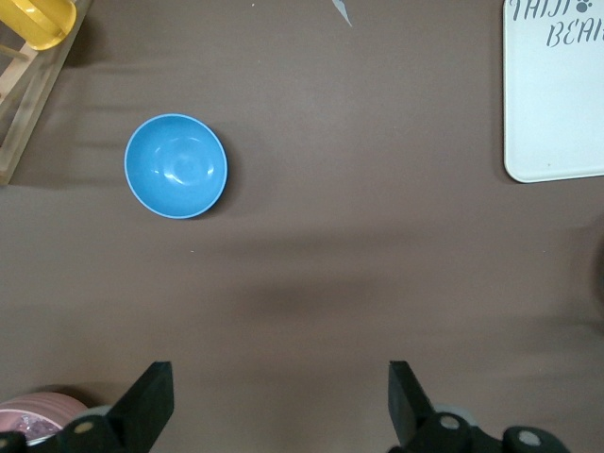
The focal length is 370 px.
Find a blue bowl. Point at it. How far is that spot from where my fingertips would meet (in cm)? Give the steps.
Where the fingertips would meet: pixel (282, 368), depth ≈ 16.4 cm
Blue bowl: pixel (176, 166), depth ≈ 51.4 cm
Forward = object depth - fingertip depth = 51.4 - 16.4 = 35.0 cm
Right of the fingertips ≈ -17.0 cm
Down from the fingertips ≈ -15.2 cm
Straight-line distance = sqrt(forward^2 + right^2 + down^2) = sqrt(35.0^2 + (-17.0)^2 + (-15.2)^2) = 41.8 cm
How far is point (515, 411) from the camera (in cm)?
58.6
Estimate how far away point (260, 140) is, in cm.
51.7
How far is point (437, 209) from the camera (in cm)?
53.1
